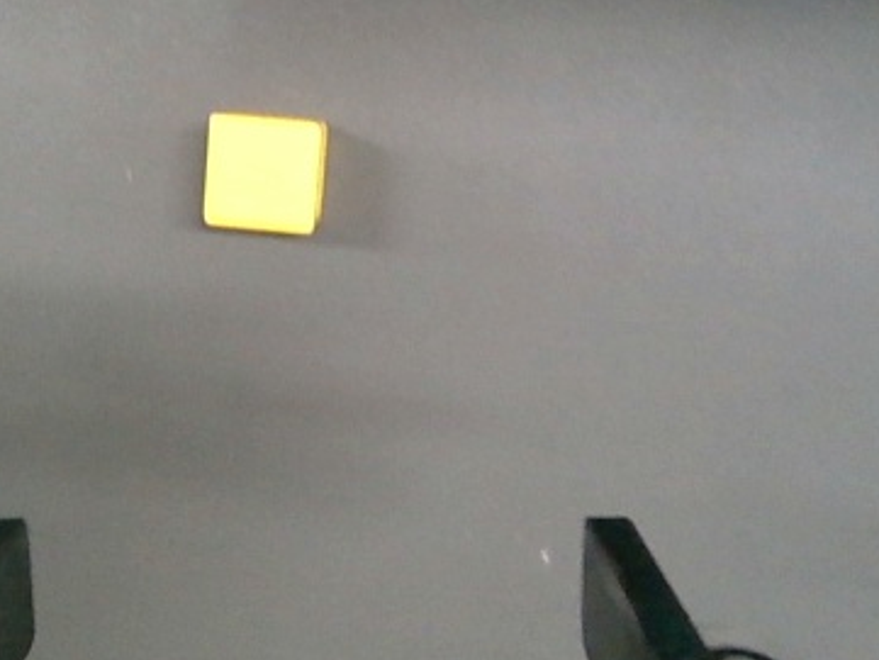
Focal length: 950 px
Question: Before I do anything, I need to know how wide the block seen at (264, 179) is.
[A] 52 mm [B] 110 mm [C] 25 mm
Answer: [A]

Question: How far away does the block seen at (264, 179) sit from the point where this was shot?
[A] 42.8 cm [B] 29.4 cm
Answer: [A]

